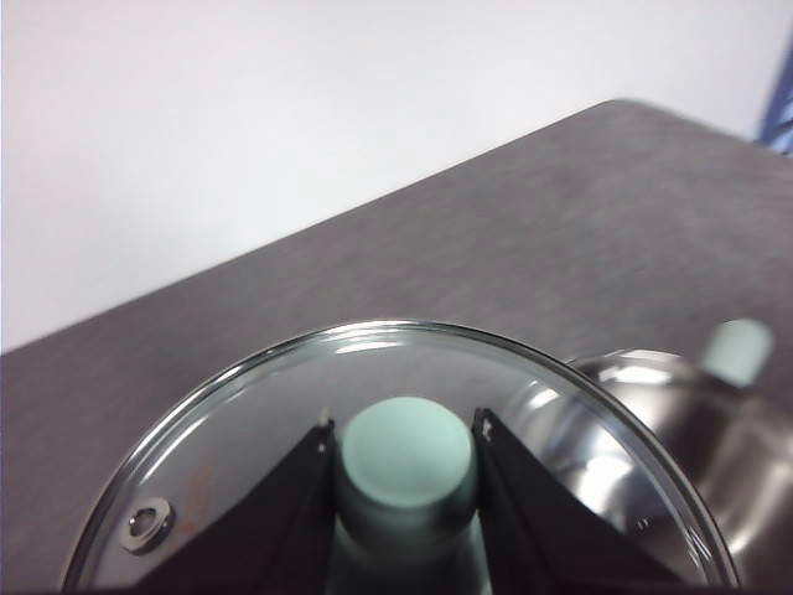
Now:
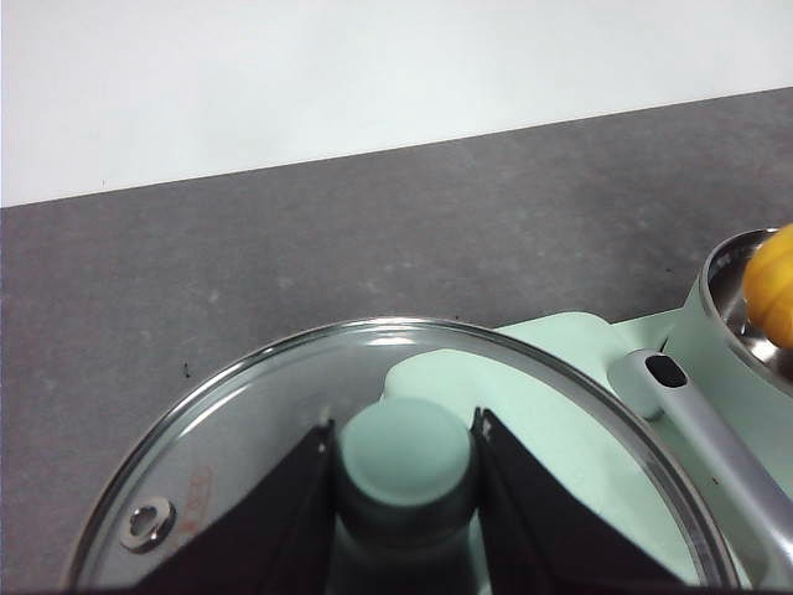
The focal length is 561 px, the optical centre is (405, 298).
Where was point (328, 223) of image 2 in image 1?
[69, 424]
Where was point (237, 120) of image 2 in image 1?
out of view
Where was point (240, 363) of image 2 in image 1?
moved
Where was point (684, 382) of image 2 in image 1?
out of view
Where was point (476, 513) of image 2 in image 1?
on the gripper
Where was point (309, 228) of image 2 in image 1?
[42, 439]
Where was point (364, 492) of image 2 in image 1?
moved
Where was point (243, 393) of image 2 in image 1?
moved
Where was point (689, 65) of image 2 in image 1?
[458, 125]
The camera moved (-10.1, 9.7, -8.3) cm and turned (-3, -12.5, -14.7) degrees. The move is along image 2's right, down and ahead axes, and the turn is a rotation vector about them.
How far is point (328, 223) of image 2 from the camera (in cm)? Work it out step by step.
In image 1: (69, 424)
Lens distortion: small
Without the rotation = (69, 424) rotated by (3, 12.5, 14.7) degrees = (204, 318)
Parallax in x = 204 − 328 = -124 px
Pixels from centre = 204 − 405 = -201 px
Depth = (focal length × move right − pixels from centre × move ahead) ÷ parallax = (561 × (-10.1) − (-201) × (-8.3)) ÷ (-124) = (-5666.1 − 1668.3) ÷ (-124) = -7334.4 ÷ (-124) = 59.1 cm
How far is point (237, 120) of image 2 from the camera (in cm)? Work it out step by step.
In image 1: out of view, so can't triangulate
Depth by eye ≈ 62.5 cm
